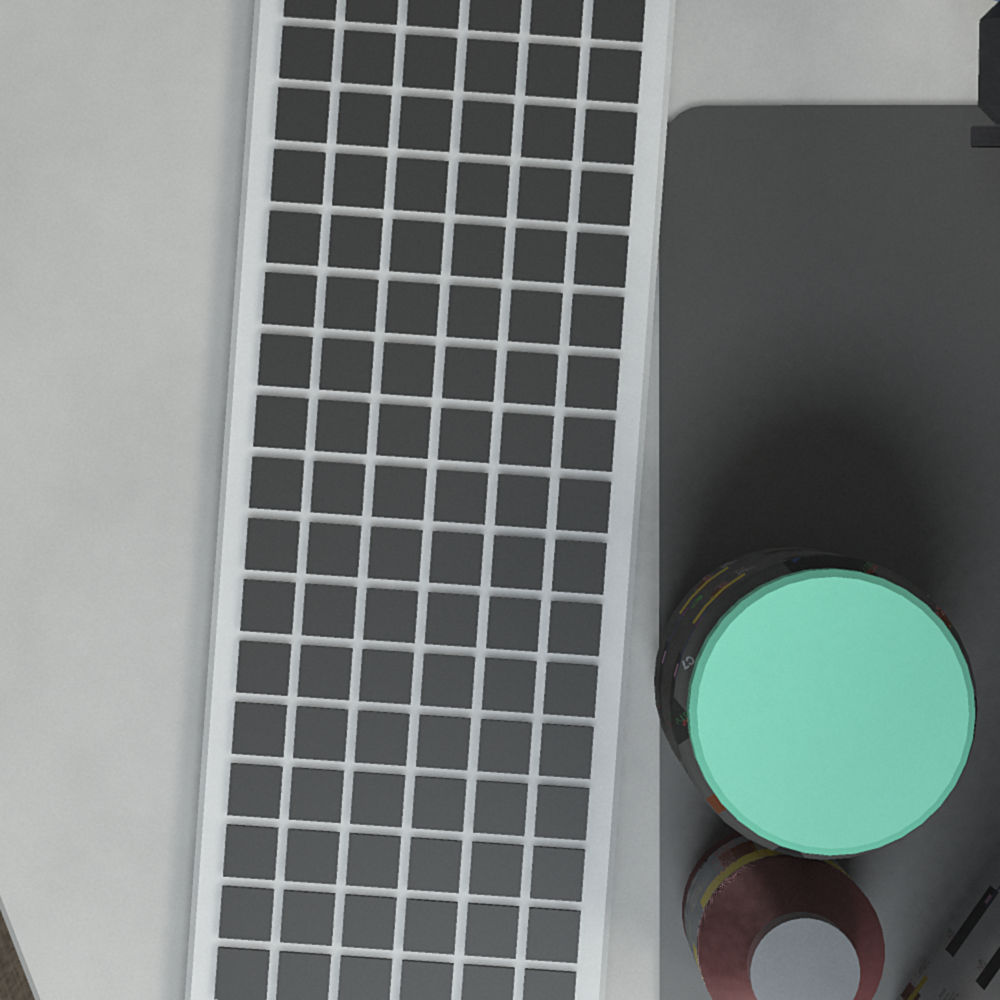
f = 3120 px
<question>Compute the depth of the bottle located at (780, 926) in camera coordinates. I need it in cm. Format: JSON</question>
<answer>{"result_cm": 85.2}</answer>
<question>the depth at the point at (509, 952) (cm)? Format: JSON</question>
<answer>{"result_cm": 96.2}</answer>
<question>I want to know how far the point at (802, 890) is from the camera. I need it in cm. Format: JSON</question>
<answer>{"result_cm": 87.7}</answer>
<question>How far is the keyboard located at (430, 499) from me, looking through this camera (cm)? Format: JSON</question>
<answer>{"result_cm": 96.4}</answer>
<question>what depth is the point at (494, 259) at
I need it in cm. Format: JSON</question>
<answer>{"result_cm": 96.1}</answer>
<question>Under 120 centimeters from the camera, the point at (339, 563)? Format: JSON</question>
<answer>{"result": true}</answer>
<question>How distant is the bottle located at (780, 926) from the jar located at (816, 701) (cm)? Format: JSON</question>
<answer>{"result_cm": 6.3}</answer>
<question>Say the depth of the point at (299, 654). I need it in cm. Format: JSON</question>
<answer>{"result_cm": 96.4}</answer>
